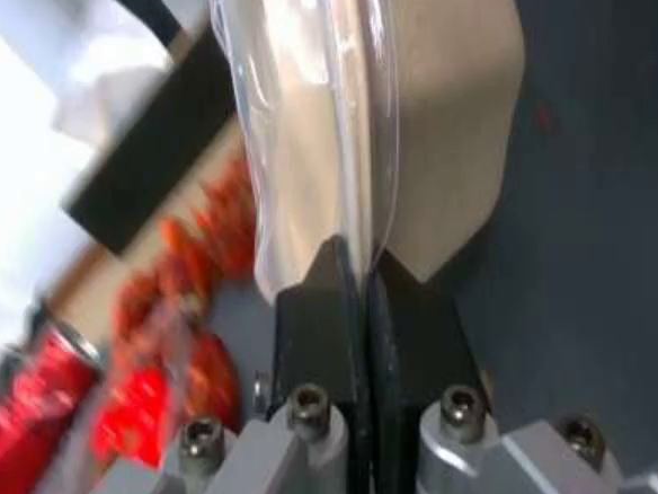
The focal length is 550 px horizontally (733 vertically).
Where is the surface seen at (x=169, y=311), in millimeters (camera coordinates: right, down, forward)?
(-81, 25, 282)

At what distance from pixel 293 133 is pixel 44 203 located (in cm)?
63.6

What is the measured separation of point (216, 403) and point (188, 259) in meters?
0.084

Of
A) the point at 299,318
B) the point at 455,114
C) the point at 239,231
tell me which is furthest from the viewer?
the point at 239,231

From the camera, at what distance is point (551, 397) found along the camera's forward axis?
5.58 inches

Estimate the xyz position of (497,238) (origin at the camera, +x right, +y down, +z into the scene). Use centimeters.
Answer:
(5.4, -0.2, 17.8)

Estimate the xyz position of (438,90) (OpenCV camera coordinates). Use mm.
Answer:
(27, -28, 136)

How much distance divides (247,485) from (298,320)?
41 mm

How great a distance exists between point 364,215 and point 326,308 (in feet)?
0.071

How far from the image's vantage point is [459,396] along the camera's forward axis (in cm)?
9.2

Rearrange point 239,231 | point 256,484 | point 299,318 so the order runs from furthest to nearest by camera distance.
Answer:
point 239,231
point 299,318
point 256,484

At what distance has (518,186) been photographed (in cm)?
18.2

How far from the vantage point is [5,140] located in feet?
2.089

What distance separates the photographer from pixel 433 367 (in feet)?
0.330

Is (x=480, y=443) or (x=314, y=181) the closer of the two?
(x=480, y=443)

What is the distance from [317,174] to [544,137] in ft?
0.259

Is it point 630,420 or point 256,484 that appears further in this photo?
point 630,420

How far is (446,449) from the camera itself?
8.6 centimetres

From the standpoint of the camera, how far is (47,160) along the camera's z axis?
2.162 feet

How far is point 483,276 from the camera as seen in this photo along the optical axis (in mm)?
174

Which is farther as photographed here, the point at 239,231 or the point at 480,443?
the point at 239,231

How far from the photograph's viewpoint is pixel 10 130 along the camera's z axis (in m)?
0.631

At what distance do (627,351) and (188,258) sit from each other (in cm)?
23.1
